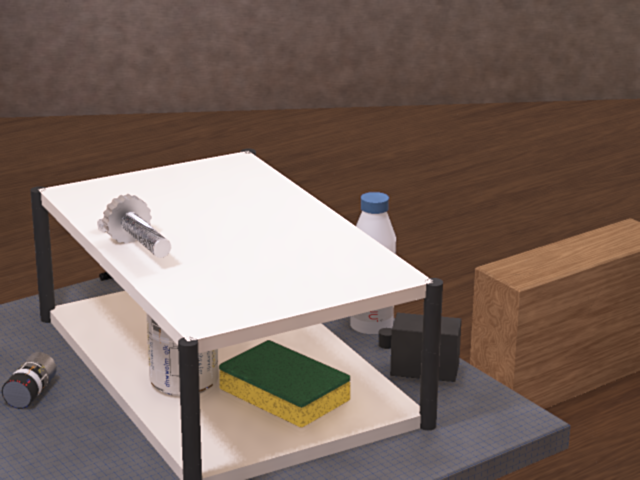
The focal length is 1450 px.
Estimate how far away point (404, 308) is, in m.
3.457
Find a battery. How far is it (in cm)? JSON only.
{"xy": [29, 380], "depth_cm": 145.3}
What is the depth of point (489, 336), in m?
2.969
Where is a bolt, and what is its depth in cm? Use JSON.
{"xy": [134, 224], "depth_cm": 141.2}
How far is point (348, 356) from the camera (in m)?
1.534
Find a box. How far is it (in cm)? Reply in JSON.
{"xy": [411, 347], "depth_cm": 150.7}
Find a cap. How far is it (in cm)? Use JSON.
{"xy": [385, 338], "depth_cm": 157.5}
